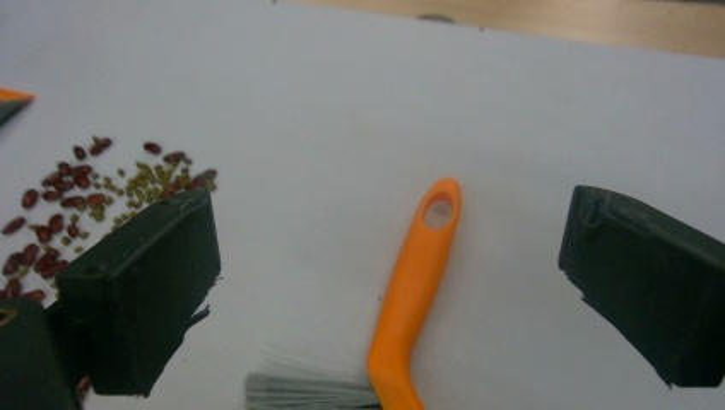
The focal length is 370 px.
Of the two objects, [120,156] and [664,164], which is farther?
[120,156]

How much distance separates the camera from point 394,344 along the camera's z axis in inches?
6.76

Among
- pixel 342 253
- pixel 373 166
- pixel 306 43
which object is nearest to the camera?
pixel 342 253

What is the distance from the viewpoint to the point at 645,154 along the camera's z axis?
8.79 inches

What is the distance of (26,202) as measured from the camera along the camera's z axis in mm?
260

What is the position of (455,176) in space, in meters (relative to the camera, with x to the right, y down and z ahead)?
(0.058, -0.017, 0.231)

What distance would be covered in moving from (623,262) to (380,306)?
13.5 centimetres

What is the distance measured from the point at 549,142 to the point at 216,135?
0.232 metres

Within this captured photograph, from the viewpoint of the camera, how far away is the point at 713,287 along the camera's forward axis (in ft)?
0.187

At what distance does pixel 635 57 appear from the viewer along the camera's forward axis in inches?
10.57

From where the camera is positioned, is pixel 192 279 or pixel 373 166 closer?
pixel 192 279

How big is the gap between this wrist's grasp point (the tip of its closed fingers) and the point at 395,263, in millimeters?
88

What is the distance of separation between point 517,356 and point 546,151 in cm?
12.8

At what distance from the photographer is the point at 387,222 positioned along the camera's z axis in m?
0.220

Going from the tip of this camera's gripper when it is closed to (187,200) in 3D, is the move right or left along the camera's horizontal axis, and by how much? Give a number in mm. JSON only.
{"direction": "left", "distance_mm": 48}

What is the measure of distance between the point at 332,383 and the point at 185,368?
7.7 centimetres

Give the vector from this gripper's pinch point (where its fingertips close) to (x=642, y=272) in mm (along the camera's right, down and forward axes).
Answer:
(43, 6, -44)

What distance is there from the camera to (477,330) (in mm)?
182

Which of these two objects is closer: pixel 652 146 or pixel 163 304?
pixel 163 304

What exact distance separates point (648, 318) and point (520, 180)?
0.166m

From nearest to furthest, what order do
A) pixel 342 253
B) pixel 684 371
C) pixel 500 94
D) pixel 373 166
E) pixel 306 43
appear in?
1. pixel 684 371
2. pixel 342 253
3. pixel 373 166
4. pixel 500 94
5. pixel 306 43

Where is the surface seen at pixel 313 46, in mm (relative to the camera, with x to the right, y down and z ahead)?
(-41, -136, 319)

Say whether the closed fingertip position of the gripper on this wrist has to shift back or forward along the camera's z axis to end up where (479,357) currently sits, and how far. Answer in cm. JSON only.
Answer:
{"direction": "forward", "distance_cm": 6.3}

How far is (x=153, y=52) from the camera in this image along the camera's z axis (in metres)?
0.344

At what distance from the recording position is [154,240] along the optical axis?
6.9cm

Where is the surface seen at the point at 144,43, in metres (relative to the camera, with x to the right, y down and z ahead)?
(-0.209, -0.155, 0.354)

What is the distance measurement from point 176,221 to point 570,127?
0.805 feet
